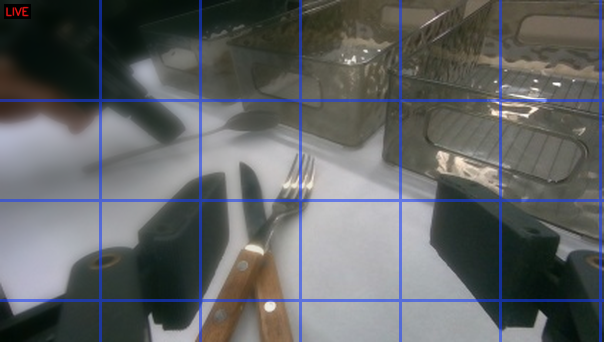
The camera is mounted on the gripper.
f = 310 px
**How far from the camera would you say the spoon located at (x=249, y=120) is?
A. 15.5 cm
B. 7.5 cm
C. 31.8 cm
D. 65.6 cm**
C

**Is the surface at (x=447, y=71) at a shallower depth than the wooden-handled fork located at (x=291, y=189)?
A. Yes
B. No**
B

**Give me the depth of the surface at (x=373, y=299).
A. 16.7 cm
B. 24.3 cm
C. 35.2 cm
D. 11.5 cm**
A

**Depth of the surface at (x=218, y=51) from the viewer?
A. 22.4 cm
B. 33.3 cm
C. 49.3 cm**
B

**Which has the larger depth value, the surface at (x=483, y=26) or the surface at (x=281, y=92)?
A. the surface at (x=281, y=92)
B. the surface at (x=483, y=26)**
B

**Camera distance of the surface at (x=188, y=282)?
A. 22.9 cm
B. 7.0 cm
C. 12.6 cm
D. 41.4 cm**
B

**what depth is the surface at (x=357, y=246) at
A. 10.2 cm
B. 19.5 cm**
B

